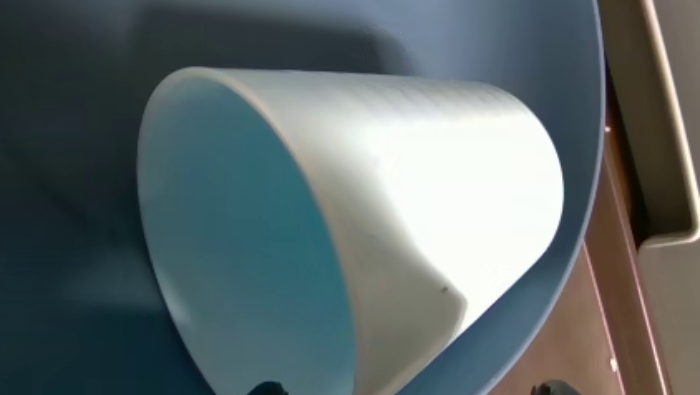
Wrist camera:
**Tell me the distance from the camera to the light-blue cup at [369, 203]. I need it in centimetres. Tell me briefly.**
That's 8.8 cm.

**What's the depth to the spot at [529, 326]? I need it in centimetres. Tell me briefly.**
13.3 cm.

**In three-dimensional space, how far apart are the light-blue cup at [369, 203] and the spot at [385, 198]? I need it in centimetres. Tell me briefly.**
approx 0.4 cm

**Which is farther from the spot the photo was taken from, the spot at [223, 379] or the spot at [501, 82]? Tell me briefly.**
My answer is the spot at [501, 82].

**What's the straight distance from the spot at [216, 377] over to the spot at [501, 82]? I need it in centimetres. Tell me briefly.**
They're about 12.5 cm apart.

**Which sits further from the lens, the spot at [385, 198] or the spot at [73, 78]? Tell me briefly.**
the spot at [73, 78]

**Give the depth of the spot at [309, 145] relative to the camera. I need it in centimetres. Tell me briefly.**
8.6 cm or so.

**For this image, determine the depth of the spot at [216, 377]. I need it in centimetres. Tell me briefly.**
About 12.6 cm from the camera.

